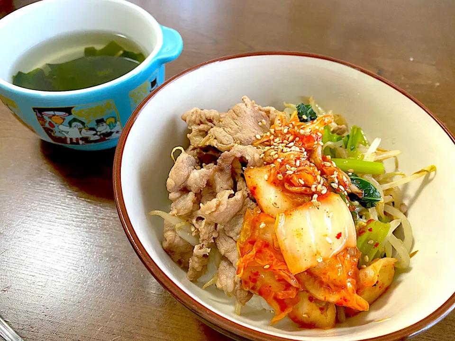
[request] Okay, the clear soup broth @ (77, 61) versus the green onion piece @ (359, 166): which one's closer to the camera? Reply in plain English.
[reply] Between the clear soup broth @ (77, 61) and the green onion piece @ (359, 166), the one more in the foreground is the green onion piece.
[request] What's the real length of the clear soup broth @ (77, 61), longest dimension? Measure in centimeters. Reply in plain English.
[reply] Judging from the image, the clear soup broth @ (77, 61) is about 8.8 cm long.
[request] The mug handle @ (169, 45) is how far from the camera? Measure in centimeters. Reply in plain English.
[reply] Measured from the camera, the mug handle @ (169, 45) is 29.9 cm away.
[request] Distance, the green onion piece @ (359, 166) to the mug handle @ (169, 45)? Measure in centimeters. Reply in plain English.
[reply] The Euclidean distance from the green onion piece @ (359, 166) to the mug handle @ (169, 45) measures 13.1 cm.
